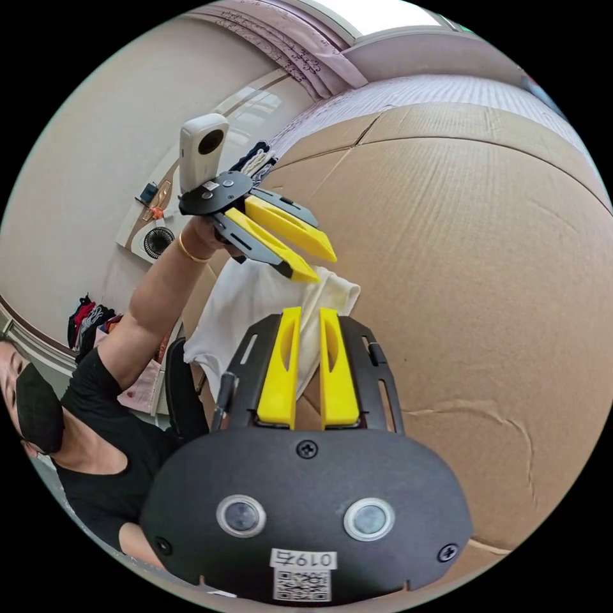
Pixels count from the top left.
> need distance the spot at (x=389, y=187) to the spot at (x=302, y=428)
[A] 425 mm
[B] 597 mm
A
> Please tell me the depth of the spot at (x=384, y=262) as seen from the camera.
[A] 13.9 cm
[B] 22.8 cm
B
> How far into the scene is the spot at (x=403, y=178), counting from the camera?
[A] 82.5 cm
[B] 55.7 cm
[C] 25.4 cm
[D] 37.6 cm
C
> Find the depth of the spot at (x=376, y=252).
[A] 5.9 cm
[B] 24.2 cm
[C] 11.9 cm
B
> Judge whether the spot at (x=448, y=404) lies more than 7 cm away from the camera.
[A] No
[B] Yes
B
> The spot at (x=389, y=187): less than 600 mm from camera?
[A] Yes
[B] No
A
